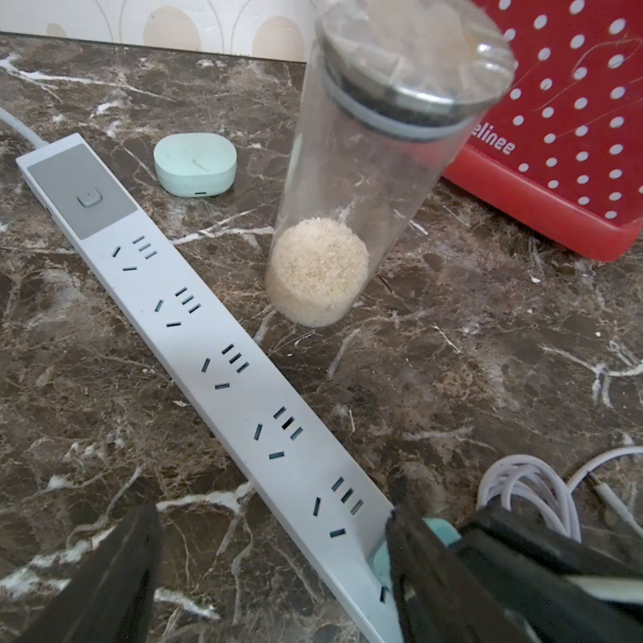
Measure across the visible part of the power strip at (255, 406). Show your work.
Real size ≈ 28.9 cm
Opposite edges: (57, 141), (367, 556)
Size in pixels = √((367 - 57)² + (556 - 141)²) = 518 px
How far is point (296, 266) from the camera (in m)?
0.198
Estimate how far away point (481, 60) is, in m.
0.117
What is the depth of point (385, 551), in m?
0.165
